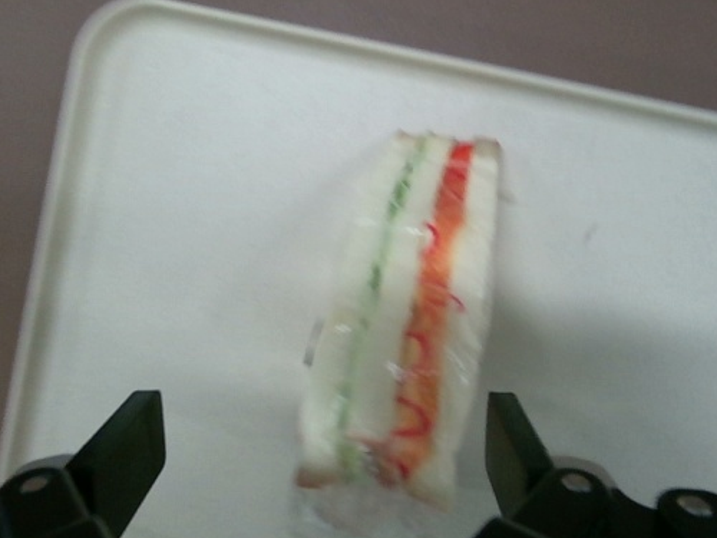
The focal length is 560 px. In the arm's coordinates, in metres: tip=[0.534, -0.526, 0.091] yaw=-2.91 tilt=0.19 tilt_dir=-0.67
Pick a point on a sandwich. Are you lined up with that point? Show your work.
Sandwich: pixel (409, 336)
Where the gripper would land: (343, 375)
Gap right in the image ≈ 0.023 m
Gap up in the image ≈ 0.013 m
Image right, in the arm's axes = (cos(yaw), sin(yaw)) = (cos(-2.91), sin(-2.91)) = (-0.973, -0.230)
Image up, in the arm's axes = (-sin(yaw), cos(yaw)) = (0.230, -0.973)
Move = gap right · image right + gap up · image up = 0.023 · (-0.973, -0.230) + 0.013 · (0.230, -0.973) = (-0.019, -0.018) m
Target = tip + move = (0.534, -0.526) + (-0.019, -0.018) = (0.515, -0.544) m
Distance to move = √((-0.019)² + (-0.018)²) = 0.026 m
Lined up (within 0.02 m)? 0.026 ≥ 0.02, so no
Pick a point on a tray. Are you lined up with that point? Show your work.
Tray: pixel (197, 231)
Where the gripper would land: (343, 375)
Gap right in the image ≈ -0.079 m
Gap up in the image ≈ 0.047 m
Image right, in the arm's axes = (cos(yaw), sin(yaw)) = (cos(-2.91), sin(-2.91)) = (-0.973, -0.230)
Image up, in the arm's axes = (-sin(yaw), cos(yaw)) = (0.230, -0.973)
Move = gap right · image right + gap up · image up = -0.079 · (-0.973, -0.230) + 0.047 · (0.230, -0.973) = (0.088, -0.028) m
Target = tip + move = (0.534, -0.526) + (0.088, -0.028) = (0.622, -0.554) m
Distance to move = √(0.088² + (-0.028)²) = 0.092 m
Lined up (within 0.02 m)? 0.092 ≥ 0.02, so no
